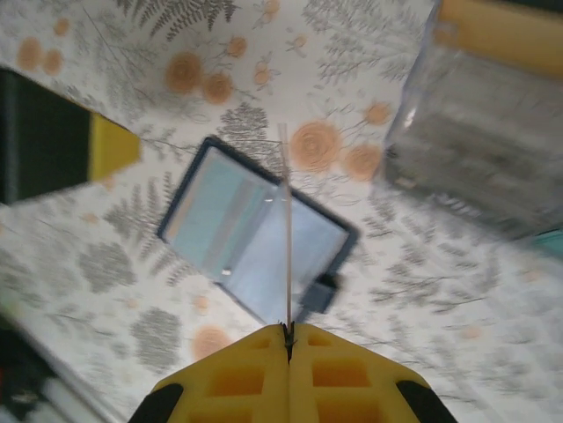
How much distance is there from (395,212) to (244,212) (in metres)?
0.12

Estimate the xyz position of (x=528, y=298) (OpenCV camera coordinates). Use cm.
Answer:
(16.1, 5.7, 22.4)

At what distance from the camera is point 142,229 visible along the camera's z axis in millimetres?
328

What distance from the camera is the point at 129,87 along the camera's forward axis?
0.34 meters

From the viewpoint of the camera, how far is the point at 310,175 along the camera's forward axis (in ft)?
0.90

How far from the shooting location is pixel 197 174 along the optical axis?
0.990 feet

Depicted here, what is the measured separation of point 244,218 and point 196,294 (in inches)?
3.40

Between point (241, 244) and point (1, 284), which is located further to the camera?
point (1, 284)

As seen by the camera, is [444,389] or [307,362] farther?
[444,389]

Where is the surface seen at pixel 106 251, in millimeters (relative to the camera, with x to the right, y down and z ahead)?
(-177, 40, 342)

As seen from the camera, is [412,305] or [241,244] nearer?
[412,305]

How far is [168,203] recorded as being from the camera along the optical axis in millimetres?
318

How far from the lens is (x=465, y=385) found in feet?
0.77

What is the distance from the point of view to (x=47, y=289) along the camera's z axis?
0.37m

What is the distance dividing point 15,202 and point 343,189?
20.3cm

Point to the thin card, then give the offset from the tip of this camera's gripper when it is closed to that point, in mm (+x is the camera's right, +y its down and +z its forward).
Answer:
(288, 229), offset (2, -21, 176)

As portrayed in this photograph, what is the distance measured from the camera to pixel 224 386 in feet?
0.23

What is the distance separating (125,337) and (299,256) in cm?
19.9
